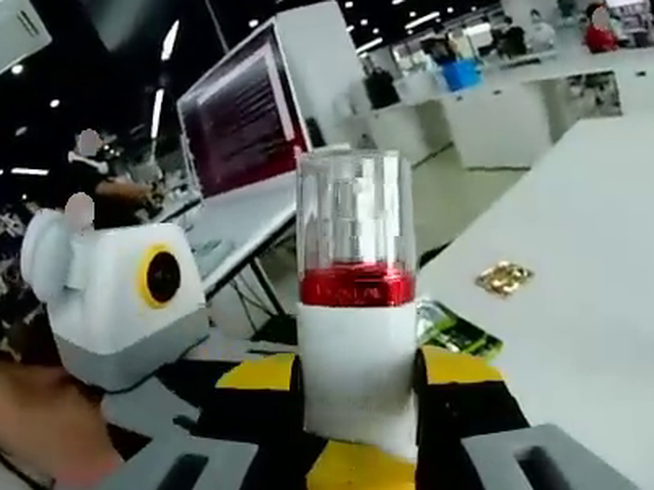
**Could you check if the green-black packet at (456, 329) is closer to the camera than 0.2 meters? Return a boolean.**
False

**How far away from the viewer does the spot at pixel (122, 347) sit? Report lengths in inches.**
I'd estimate 4.6 inches.

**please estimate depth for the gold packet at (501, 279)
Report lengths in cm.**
It's 41.6 centimeters away.

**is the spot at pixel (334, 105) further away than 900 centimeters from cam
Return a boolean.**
False

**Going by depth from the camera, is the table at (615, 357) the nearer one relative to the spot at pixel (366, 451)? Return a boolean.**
False

